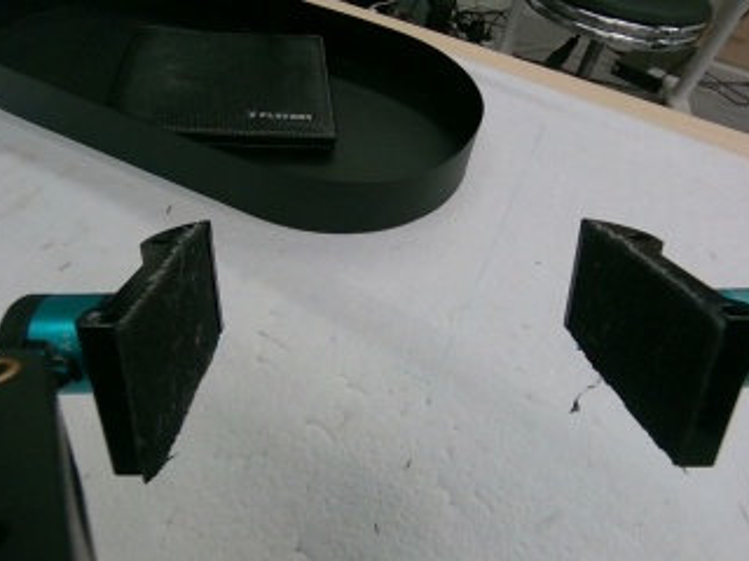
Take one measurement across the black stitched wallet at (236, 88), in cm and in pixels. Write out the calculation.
Physical span ≈ 10.9 cm
Edges: (118, 81), (329, 94)
Span in pixels = √((329 - 118)² + (94 - 81)²) = 211 px
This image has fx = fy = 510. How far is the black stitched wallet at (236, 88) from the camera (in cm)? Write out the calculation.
Depth = focal length × physical span / span in pixels = 510 × 10.9 / 211 = 26.3 cm
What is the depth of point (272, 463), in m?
0.159
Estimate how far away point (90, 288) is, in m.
0.194
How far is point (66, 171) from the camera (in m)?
0.236
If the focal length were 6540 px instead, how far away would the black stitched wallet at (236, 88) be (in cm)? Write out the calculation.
Depth = focal length × physical span / span in pixels = 6540 × 10.9 / 211 = 337.8 cm
